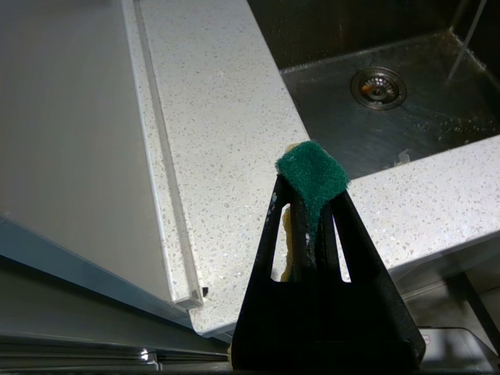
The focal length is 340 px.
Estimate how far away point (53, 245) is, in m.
0.13
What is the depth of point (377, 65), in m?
0.76
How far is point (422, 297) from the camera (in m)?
1.13
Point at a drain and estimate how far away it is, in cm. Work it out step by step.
Location: (378, 85)
Endpoints: (350, 88), (405, 88)
Size in pixels = 405 - 350 = 55 px
Actual size ≈ 12.0 cm
Distance = focal length · actual size / size in pixels = 340 · 12.0 / 55 = 74.2 cm
